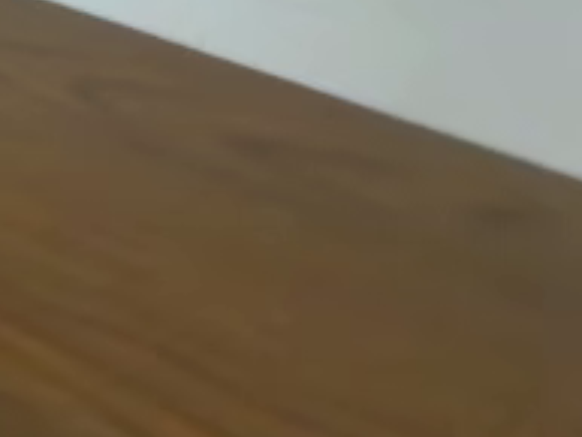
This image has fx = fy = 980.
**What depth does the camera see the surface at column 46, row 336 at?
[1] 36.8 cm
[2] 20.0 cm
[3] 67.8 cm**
[1]

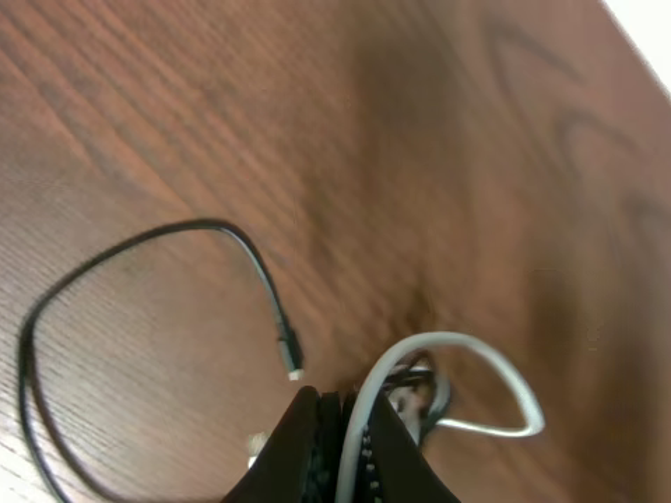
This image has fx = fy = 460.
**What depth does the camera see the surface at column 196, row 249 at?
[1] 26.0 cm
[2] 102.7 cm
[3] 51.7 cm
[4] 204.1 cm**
[1]

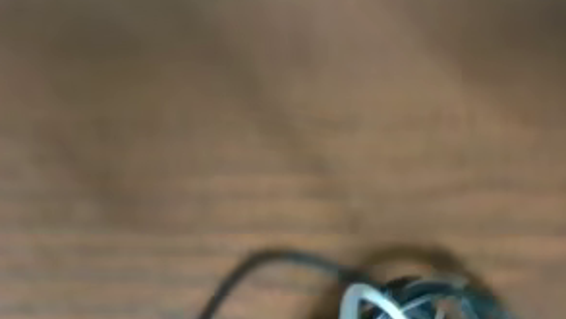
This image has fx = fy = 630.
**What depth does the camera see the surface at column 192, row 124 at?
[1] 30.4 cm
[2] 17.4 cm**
[1]

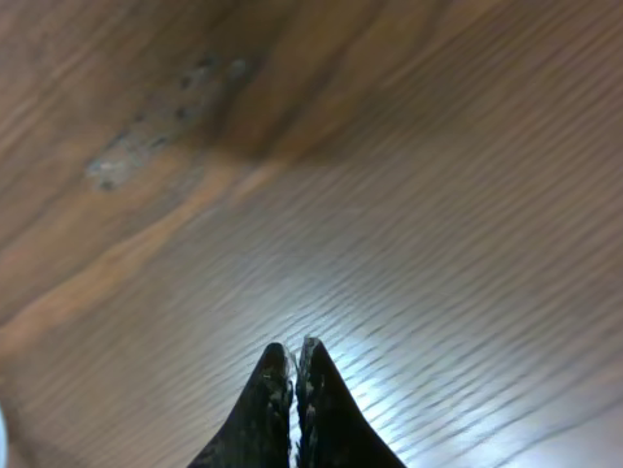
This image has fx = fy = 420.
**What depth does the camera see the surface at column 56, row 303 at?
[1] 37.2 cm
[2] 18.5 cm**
[2]

